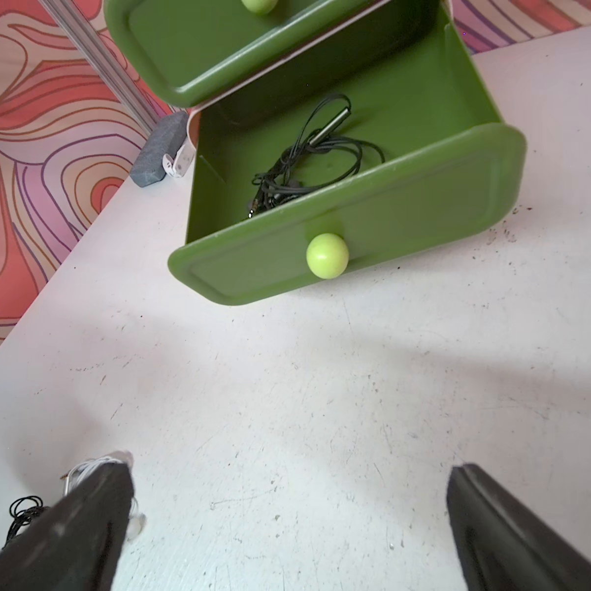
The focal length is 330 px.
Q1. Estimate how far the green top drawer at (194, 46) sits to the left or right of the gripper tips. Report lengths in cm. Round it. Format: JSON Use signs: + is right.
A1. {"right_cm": -7}

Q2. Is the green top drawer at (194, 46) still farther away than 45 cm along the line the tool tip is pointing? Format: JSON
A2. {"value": false}

